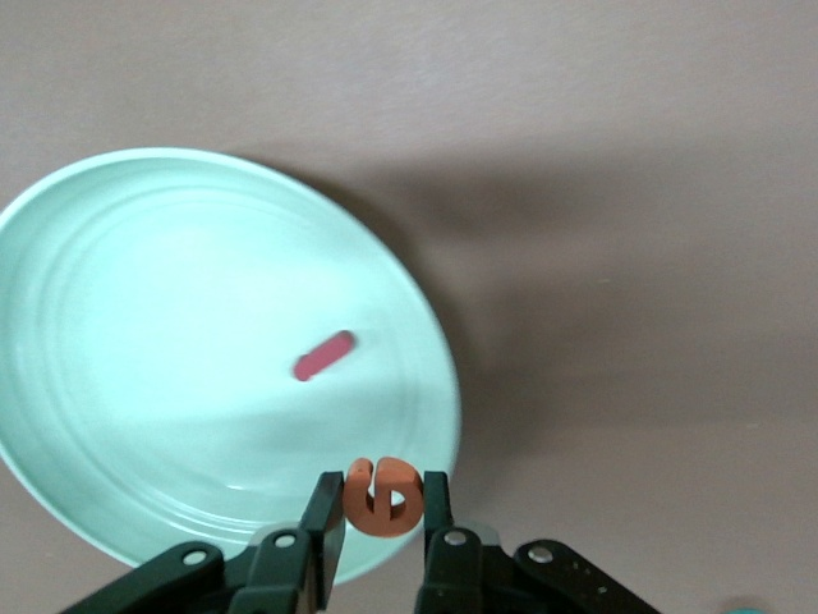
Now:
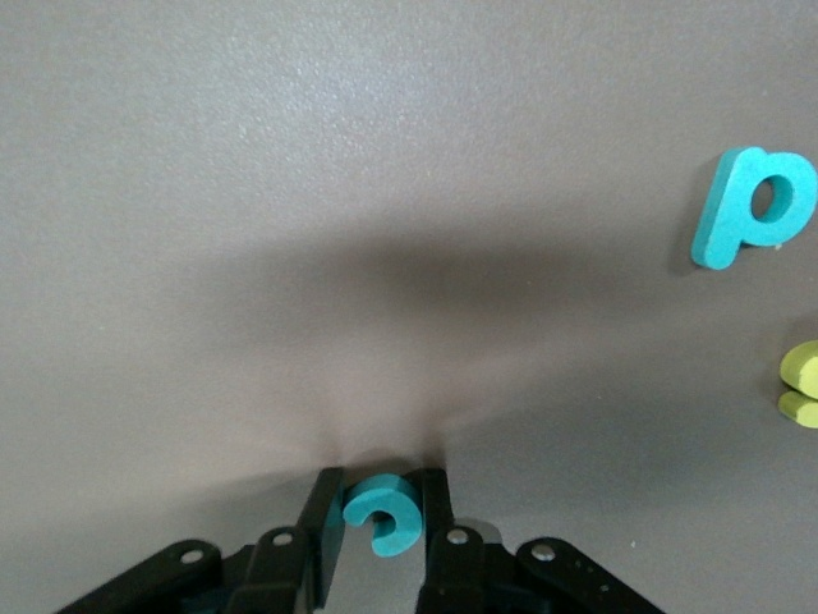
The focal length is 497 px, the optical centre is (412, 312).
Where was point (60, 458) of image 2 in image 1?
hidden
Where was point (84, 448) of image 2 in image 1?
hidden
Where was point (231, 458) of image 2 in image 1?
[667, 591]
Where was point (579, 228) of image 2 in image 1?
out of view
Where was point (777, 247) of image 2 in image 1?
out of view
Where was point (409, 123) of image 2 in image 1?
out of view
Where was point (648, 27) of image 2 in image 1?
out of view
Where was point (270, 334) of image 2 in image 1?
[724, 532]
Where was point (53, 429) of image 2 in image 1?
hidden
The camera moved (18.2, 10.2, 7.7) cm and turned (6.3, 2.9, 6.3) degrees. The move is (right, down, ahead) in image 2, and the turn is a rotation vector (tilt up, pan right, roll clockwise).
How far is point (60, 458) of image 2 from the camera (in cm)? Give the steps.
In image 1: hidden, so can't triangulate
Depth ≈ 15.2 cm
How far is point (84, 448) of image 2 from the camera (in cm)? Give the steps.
In image 1: hidden, so can't triangulate
Depth ≈ 15.1 cm
